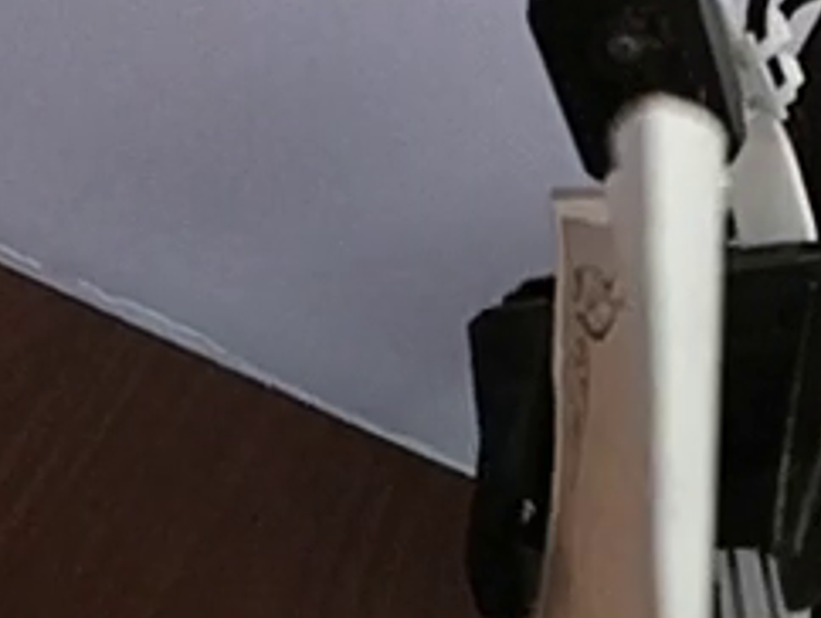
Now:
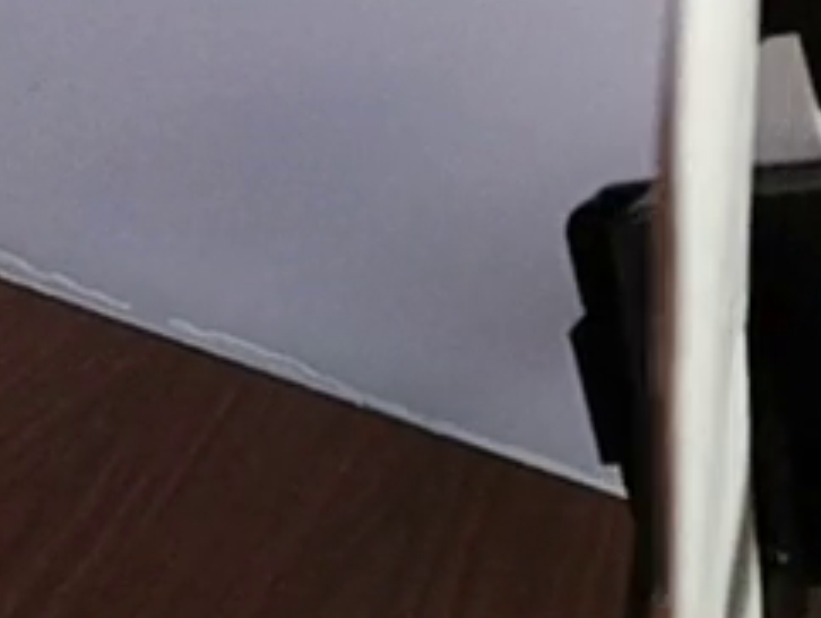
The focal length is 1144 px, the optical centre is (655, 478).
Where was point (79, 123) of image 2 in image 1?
[11, 76]
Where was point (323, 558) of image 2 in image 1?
[236, 538]
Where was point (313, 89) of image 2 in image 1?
[253, 68]
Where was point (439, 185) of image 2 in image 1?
[367, 176]
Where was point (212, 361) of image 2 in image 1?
[125, 330]
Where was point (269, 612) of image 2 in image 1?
[185, 589]
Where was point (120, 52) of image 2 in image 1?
[62, 8]
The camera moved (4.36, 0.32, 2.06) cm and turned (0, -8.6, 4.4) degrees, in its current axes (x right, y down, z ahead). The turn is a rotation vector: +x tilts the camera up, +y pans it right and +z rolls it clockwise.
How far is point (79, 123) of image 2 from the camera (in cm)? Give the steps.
Match in image 1: (11, 76)
Lens distortion: too large to triangulate
Depth by eye: about 68.1 cm
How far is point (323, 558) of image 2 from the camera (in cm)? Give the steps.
Match in image 1: (236, 538)
Lens distortion: too large to triangulate
Depth by eye: about 57.7 cm
